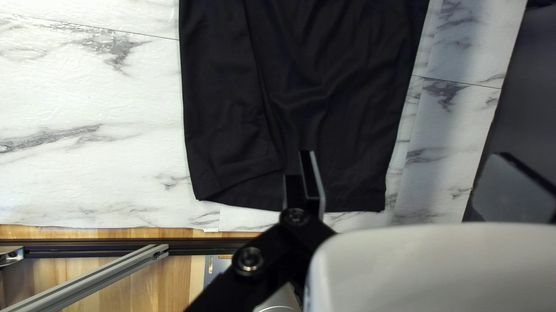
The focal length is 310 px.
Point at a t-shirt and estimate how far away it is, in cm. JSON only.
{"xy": [336, 104], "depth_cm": 47.0}
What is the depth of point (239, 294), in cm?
8.8
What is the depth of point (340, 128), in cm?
48.1
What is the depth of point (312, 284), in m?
0.072
